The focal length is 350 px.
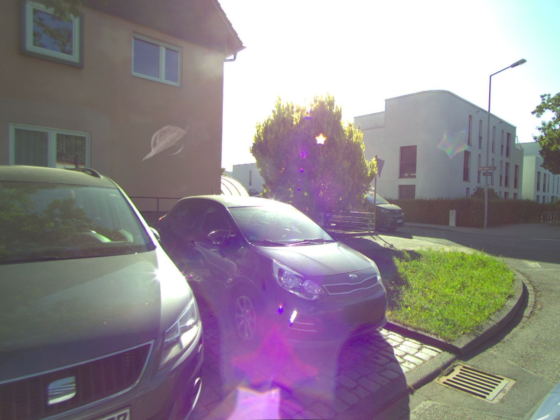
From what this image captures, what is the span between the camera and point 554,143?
74.3 ft

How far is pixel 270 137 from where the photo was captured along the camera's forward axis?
11.1 meters

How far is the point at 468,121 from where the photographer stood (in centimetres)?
2658

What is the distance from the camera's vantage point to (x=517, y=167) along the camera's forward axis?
3472 cm

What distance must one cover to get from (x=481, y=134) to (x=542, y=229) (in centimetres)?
1352

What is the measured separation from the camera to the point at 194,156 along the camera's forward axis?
39.7 feet

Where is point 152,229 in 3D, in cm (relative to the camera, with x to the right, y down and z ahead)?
(-117, 17, 323)

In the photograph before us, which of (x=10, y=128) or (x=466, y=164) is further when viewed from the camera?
(x=466, y=164)

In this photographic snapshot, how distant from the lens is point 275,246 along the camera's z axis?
3833 millimetres

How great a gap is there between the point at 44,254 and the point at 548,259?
35.9ft

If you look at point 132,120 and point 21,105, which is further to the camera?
point 132,120

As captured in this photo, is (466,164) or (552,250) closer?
(552,250)

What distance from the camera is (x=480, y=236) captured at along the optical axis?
13941 millimetres

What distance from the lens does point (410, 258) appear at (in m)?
8.15

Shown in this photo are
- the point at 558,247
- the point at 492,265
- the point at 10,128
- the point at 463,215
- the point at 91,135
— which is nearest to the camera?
the point at 492,265

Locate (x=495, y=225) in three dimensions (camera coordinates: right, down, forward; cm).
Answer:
(1211, 85, 1908)

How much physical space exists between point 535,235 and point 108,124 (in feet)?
56.9

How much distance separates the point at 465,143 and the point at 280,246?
2722cm

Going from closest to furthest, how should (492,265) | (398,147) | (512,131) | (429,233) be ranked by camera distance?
(492,265), (429,233), (398,147), (512,131)

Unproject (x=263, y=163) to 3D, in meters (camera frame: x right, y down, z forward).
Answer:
(-0.55, -1.58, 12.17)

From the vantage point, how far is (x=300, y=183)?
37.2ft

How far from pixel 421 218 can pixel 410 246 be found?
1297 centimetres

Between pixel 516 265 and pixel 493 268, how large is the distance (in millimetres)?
2243
